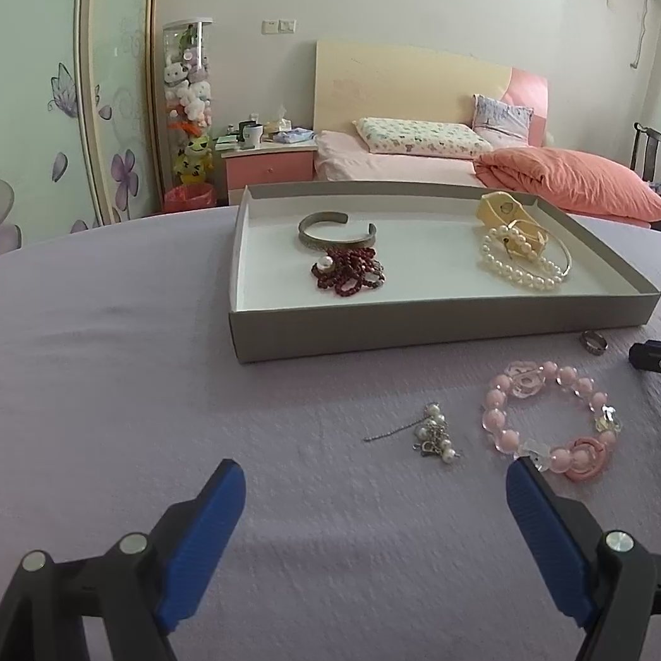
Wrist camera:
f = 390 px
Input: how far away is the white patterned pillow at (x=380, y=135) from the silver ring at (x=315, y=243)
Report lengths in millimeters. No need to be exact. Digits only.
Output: 1627
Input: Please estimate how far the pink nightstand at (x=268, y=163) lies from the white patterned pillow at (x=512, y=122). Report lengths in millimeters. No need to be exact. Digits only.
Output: 1448
